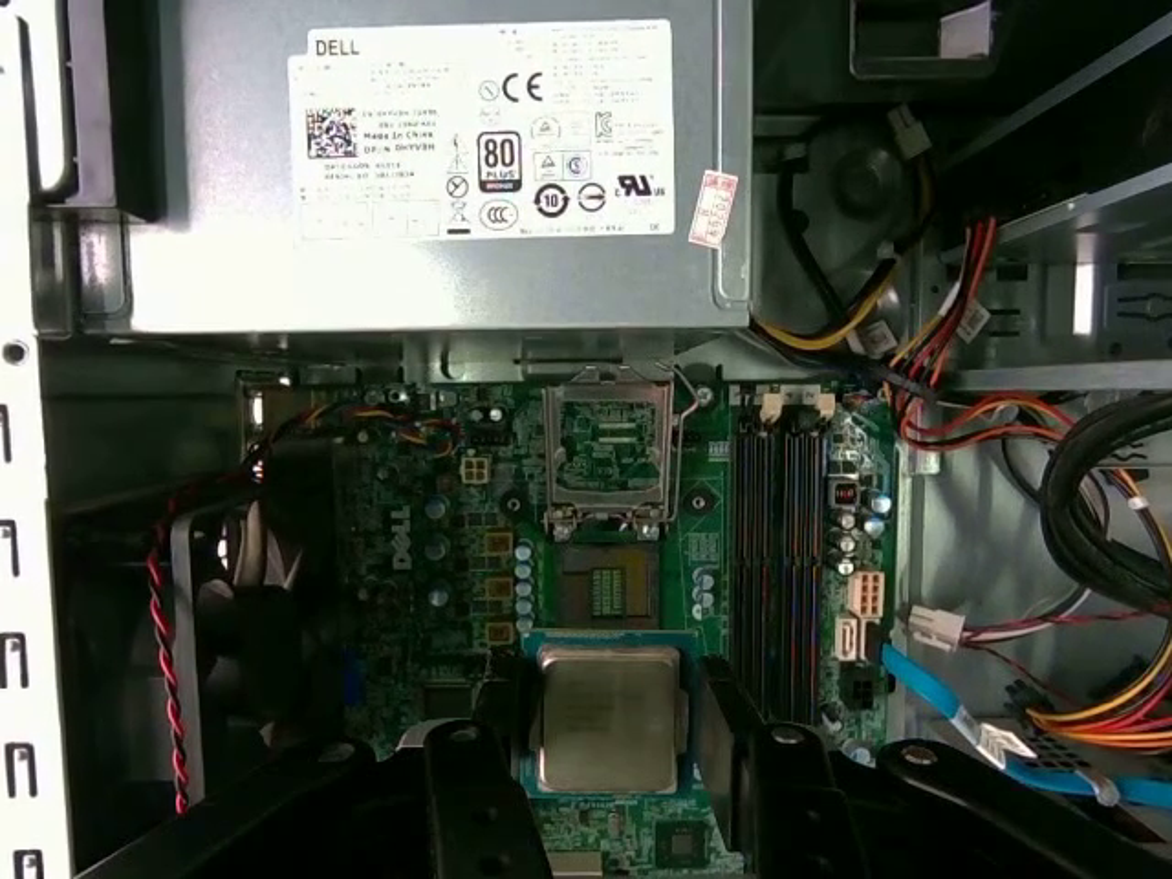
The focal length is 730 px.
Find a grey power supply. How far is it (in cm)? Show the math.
Location: (423, 165)
Opposite edges: (167, 166), (749, 166)
Size in pixels = 749 - 167 = 582 px
Actual size ~ 11.9 cm
Depth = focal length * actual size / size in pixels = 730 * 11.9 / 582 = 14.9 cm
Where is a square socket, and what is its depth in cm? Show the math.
Location: (612, 586)
Opposite edges: (559, 586), (660, 586)
Size in pixels = 660 - 559 = 101 px
Actual size ~ 4.1 cm
Depth = focal length * actual size / size in pixels = 730 * 4.1 / 101 = 29.6 cm
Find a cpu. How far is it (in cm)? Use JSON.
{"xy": [605, 720], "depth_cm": 15.6}
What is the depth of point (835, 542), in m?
0.29
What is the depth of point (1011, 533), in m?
0.31
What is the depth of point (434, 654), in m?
0.30
